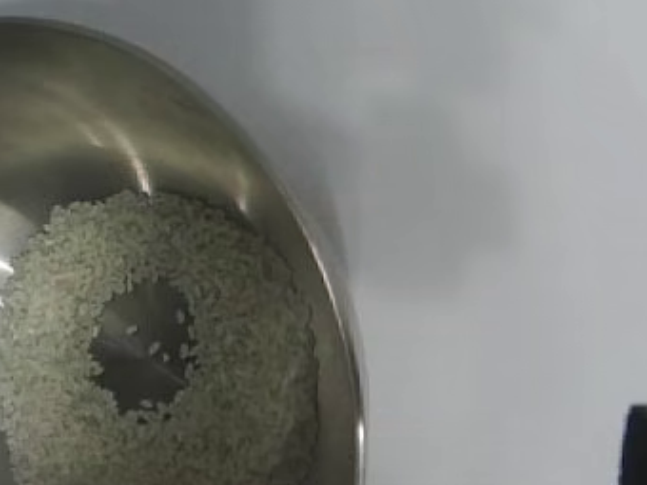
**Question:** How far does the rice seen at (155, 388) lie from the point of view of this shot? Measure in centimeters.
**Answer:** 30.8 centimeters

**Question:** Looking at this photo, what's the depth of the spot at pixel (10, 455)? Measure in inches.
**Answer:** 12.5 inches

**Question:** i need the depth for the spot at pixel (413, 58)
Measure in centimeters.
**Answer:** 30.1 centimeters

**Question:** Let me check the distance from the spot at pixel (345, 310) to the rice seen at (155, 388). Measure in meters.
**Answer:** 0.120 meters

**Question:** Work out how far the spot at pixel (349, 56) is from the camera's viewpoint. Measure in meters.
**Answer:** 0.306 meters

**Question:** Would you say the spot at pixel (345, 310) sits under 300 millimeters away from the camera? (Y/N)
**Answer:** Y

